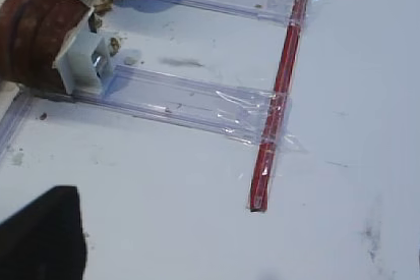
For alignment with the patty seen at (x=33, y=37), would you move the gripper left or right?
A: right
B: left
B
Is the patty seen at (x=33, y=37) beyond where the jaws end up after a 5 in advance along their pointing direction?
A: No
B: Yes
B
